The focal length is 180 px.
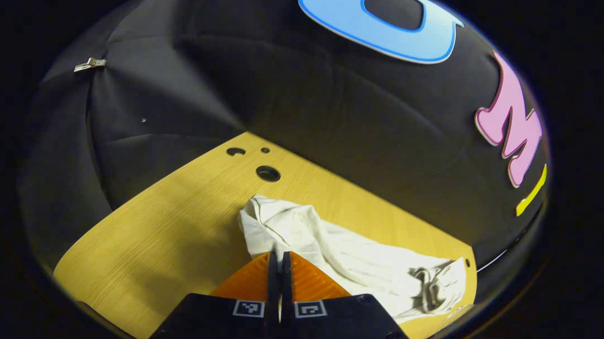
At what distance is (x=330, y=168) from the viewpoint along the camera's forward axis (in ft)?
1.551

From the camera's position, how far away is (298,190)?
36.4 cm

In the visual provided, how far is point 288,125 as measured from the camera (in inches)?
16.40

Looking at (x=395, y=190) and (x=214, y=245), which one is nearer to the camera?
(x=214, y=245)

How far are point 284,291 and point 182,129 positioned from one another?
1.711 ft

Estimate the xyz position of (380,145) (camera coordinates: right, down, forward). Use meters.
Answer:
(0.169, -0.060, 0.355)

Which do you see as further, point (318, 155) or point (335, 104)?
point (318, 155)

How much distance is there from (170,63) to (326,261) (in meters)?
0.583

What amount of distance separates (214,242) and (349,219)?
258 millimetres

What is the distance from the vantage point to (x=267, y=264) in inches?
4.23

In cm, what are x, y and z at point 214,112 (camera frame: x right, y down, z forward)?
(-23.5, -18.1, 42.6)

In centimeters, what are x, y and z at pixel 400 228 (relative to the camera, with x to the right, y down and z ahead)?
(25.6, 16.5, 38.2)

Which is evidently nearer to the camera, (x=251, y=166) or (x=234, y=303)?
(x=234, y=303)

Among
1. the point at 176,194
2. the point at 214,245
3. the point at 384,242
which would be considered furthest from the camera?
the point at 384,242

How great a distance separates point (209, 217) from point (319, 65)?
0.344 m

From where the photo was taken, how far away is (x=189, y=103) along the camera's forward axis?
0.378 metres

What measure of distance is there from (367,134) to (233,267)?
35.6 centimetres

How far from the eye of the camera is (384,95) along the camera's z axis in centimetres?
27.4

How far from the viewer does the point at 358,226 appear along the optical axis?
33.7 cm

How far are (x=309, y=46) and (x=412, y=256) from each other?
0.497 metres

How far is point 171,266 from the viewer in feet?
0.443

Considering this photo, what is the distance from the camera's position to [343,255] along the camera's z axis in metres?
0.235

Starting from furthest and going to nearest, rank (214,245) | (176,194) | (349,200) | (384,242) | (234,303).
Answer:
(349,200) → (384,242) → (176,194) → (214,245) → (234,303)
